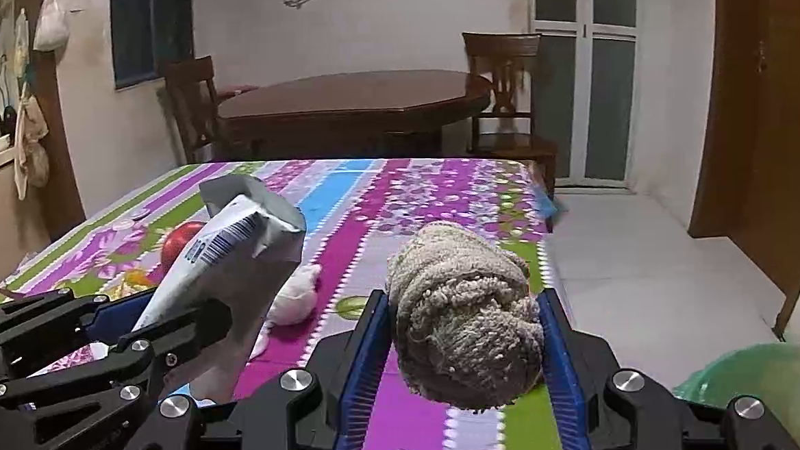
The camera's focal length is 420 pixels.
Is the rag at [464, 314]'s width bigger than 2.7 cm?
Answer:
Yes.
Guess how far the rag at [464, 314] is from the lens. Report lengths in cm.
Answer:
Approximately 10.1 cm.
